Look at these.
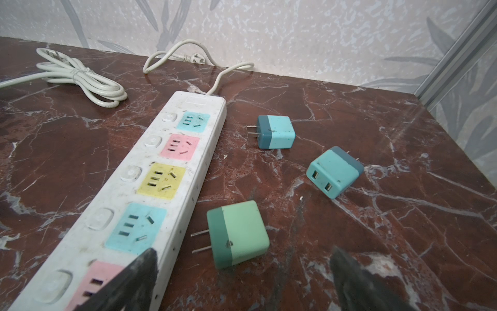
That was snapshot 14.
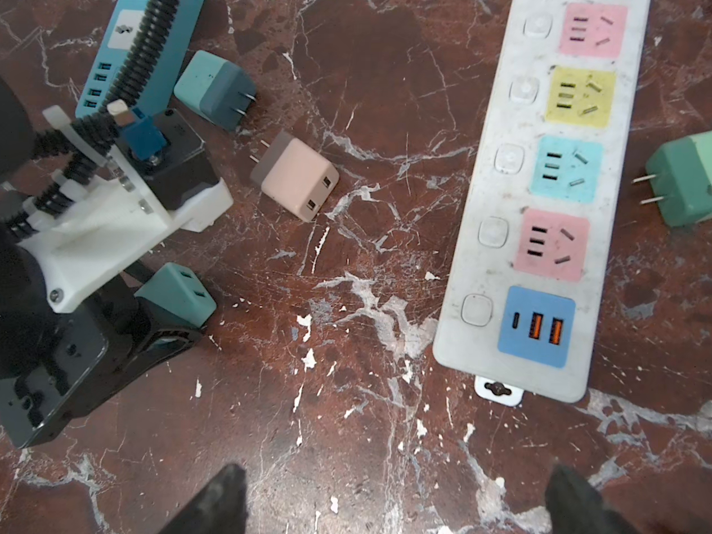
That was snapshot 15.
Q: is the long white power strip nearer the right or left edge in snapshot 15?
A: right
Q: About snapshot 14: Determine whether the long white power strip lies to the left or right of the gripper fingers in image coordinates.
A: left
